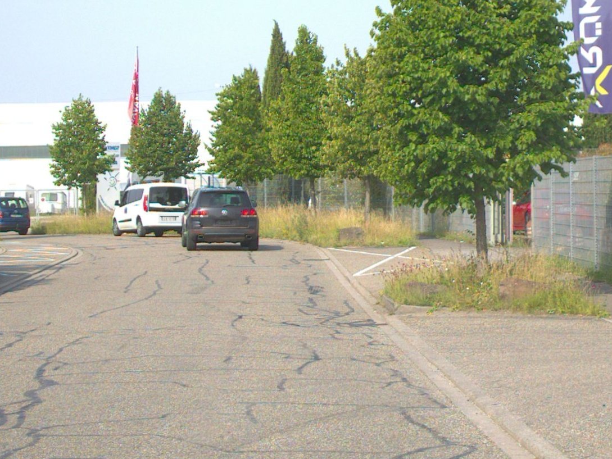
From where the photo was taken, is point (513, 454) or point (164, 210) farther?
point (164, 210)

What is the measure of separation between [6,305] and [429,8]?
795 centimetres

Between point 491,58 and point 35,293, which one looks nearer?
point 491,58

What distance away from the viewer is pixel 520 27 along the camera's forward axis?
86.4ft

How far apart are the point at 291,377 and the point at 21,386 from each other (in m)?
2.45

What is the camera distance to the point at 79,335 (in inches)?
890

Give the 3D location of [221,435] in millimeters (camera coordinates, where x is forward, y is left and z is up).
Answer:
(13052, 570, -1384)

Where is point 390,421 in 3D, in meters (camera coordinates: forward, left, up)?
(14.01, -0.61, -1.39)

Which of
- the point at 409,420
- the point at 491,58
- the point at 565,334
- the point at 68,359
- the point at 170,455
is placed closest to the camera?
the point at 170,455

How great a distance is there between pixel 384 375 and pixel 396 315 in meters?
8.26

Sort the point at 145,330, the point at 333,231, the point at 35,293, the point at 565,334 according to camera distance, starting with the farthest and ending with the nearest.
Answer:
the point at 333,231 > the point at 35,293 > the point at 145,330 > the point at 565,334

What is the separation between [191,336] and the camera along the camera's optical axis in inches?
876

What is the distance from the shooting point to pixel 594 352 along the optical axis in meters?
18.9

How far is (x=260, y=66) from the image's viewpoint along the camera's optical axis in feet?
225

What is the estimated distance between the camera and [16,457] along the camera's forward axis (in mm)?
11891

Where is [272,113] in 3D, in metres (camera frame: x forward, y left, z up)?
(68.54, 1.19, 4.09)

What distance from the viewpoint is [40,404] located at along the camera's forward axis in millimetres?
15145

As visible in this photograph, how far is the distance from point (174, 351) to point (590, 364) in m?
4.55

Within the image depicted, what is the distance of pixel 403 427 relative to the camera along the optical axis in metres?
13.6

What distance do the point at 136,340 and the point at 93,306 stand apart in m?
7.19

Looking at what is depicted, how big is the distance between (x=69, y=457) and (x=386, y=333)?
11.2 metres

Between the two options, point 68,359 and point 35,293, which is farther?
point 35,293

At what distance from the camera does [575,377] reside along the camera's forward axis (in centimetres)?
1666
